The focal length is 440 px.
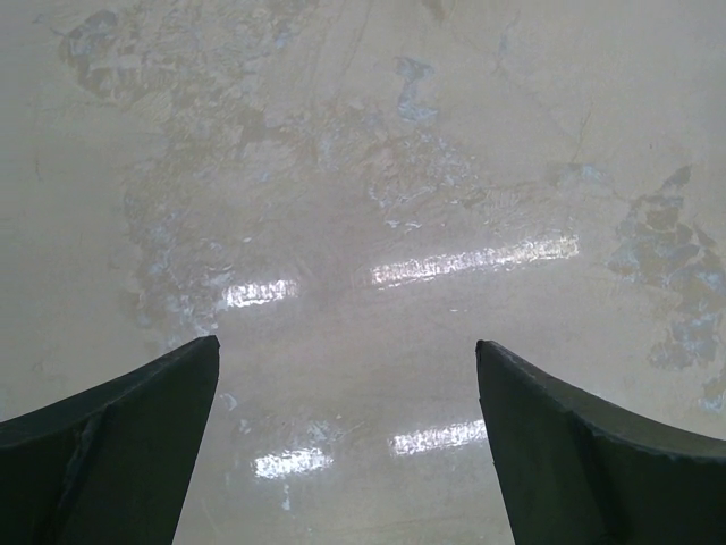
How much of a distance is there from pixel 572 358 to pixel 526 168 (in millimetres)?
158

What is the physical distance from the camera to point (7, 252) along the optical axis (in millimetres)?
335

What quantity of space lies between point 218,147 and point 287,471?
25.8 centimetres

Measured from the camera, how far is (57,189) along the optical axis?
0.34 m

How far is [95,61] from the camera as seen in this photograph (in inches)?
13.92

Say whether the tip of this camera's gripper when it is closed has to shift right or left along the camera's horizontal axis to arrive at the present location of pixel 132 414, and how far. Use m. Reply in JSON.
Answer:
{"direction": "left", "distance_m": 0.042}

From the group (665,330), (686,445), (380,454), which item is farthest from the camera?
(665,330)

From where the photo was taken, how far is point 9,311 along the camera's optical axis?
0.33 meters

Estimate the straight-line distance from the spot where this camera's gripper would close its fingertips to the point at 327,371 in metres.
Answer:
0.20

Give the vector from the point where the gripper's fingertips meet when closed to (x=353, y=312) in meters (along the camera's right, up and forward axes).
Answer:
(-0.005, -0.004, 0.197)

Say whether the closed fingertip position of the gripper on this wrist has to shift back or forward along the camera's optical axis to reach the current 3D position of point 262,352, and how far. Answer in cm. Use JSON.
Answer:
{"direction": "forward", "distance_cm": 19.0}

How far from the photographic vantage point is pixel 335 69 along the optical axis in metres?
0.36

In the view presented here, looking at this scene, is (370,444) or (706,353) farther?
(706,353)

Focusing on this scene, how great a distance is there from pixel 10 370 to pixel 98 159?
0.565 ft

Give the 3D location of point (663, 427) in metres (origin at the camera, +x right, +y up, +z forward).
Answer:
(0.053, -0.027, 0.079)

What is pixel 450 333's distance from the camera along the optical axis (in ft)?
1.14

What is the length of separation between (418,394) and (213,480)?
0.17 m

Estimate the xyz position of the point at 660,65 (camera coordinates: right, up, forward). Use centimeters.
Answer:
(25.4, 18.4, 38.2)

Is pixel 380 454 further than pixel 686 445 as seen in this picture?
Yes

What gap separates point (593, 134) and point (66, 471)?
0.41 m

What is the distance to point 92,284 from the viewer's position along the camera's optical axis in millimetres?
336

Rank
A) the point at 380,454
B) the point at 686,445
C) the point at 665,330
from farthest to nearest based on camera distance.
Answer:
1. the point at 665,330
2. the point at 380,454
3. the point at 686,445

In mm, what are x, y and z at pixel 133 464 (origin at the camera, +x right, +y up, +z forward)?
(-51, -40, 94)

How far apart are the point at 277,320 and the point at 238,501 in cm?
13.6

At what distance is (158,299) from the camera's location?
0.34 metres

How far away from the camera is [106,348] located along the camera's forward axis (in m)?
0.33

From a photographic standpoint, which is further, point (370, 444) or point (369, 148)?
point (369, 148)
